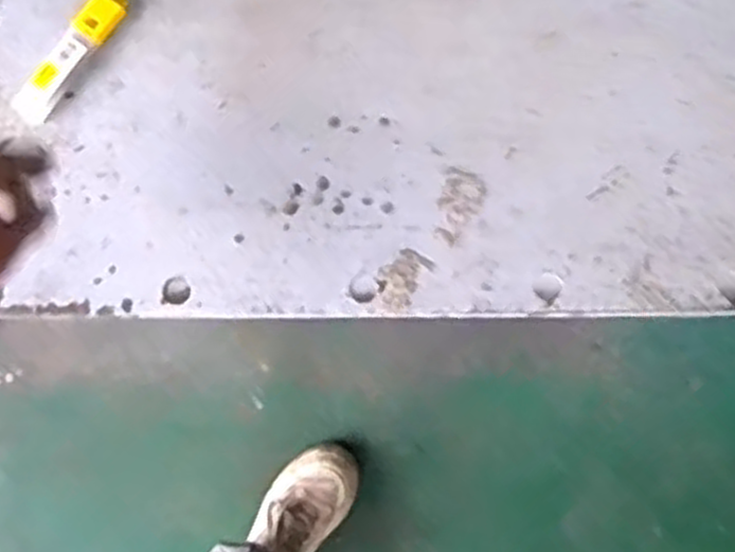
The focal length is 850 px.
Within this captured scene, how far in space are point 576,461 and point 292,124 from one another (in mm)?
691

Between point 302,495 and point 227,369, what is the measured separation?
21.4 centimetres

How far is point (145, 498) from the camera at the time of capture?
1291 millimetres

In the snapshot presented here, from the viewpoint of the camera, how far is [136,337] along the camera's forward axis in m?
1.283

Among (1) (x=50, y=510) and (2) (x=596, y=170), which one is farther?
(1) (x=50, y=510)

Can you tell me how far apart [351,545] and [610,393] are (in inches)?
16.56

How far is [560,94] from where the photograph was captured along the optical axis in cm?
67.1

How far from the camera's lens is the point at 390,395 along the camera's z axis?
1206mm

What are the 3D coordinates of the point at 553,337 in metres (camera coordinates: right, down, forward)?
(0.257, 0.084, 1.152)

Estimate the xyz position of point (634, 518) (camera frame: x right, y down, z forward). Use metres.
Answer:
(0.360, 0.325, 1.130)

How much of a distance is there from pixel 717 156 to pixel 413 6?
27.7 centimetres

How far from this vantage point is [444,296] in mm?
668

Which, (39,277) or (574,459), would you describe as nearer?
(39,277)

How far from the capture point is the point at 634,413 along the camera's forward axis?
1126 mm

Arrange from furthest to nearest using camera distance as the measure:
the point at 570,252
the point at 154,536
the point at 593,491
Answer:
the point at 154,536
the point at 593,491
the point at 570,252

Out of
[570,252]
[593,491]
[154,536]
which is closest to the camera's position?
[570,252]

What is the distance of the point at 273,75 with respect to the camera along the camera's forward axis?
692 millimetres

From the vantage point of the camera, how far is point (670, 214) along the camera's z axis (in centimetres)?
66.1

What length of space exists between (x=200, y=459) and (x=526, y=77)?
2.693ft

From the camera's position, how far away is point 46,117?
2.309ft

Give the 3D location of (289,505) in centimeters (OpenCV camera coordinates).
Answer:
(-10.1, 30.5, 116.4)

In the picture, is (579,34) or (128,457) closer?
(579,34)

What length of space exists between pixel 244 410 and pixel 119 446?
20.1cm
